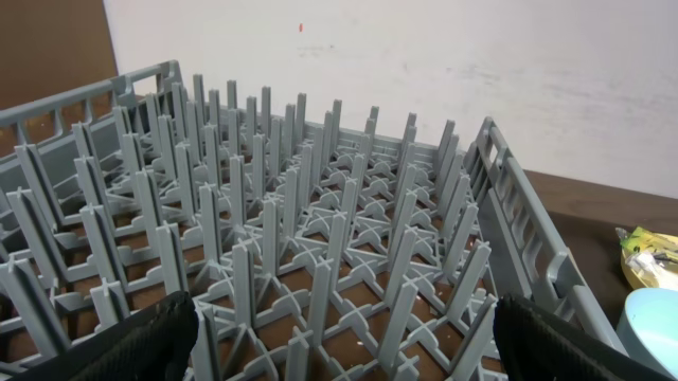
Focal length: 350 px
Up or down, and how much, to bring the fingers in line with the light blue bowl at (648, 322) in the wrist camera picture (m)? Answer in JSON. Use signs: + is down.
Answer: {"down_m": 0.159}
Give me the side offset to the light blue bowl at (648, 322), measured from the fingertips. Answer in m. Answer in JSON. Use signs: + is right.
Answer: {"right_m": 0.265}
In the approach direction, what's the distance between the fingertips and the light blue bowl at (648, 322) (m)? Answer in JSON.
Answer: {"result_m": 0.144}
